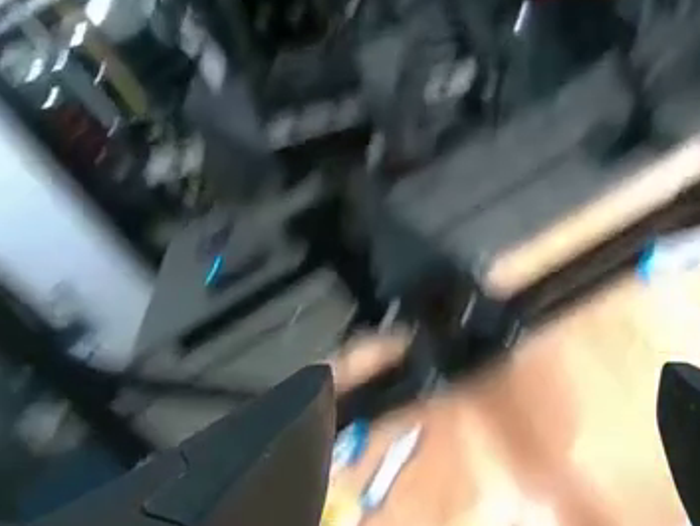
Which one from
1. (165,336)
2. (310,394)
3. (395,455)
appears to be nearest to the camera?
(310,394)

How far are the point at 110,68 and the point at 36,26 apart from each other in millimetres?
359

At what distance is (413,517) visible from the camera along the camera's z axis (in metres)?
0.591

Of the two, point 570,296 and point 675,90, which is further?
point 675,90

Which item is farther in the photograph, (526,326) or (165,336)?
(165,336)

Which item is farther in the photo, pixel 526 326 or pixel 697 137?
pixel 697 137

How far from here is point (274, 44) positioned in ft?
1.128

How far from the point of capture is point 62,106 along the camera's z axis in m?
3.537

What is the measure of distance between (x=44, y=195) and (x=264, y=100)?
3420 mm

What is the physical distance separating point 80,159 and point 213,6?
3.568 m

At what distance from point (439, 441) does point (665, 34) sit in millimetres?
3169

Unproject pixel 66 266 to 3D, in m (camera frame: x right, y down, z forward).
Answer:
(-1.385, 0.023, 3.422)

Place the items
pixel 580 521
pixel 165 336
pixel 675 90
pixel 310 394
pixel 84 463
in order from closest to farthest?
1. pixel 310 394
2. pixel 580 521
3. pixel 165 336
4. pixel 84 463
5. pixel 675 90

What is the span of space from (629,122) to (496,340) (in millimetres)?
2441

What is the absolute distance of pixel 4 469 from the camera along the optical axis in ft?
6.269

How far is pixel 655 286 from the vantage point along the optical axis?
2.130 feet

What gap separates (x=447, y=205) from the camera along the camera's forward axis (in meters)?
3.291

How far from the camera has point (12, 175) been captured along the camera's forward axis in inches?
131.82

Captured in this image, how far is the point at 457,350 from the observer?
71.6 centimetres

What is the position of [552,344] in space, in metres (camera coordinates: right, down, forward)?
(0.220, 0.088, 0.673)

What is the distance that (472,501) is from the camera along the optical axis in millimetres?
565

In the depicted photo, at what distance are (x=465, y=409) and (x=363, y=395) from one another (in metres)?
0.137

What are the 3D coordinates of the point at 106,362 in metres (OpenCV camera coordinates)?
(-0.247, 0.103, 0.702)
